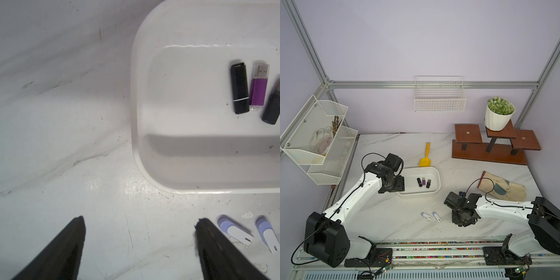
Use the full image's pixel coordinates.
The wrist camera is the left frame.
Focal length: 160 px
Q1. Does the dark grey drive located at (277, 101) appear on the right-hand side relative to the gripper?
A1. yes

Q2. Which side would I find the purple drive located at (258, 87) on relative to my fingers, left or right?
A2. right

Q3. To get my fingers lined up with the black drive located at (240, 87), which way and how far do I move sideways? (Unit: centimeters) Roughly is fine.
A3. 12 cm to the right

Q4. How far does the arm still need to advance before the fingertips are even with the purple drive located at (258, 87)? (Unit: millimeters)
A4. about 139 mm

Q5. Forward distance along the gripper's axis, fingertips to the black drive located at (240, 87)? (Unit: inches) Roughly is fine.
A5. about 5 in

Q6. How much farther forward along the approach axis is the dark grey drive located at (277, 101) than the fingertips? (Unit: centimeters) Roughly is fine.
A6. about 13 cm

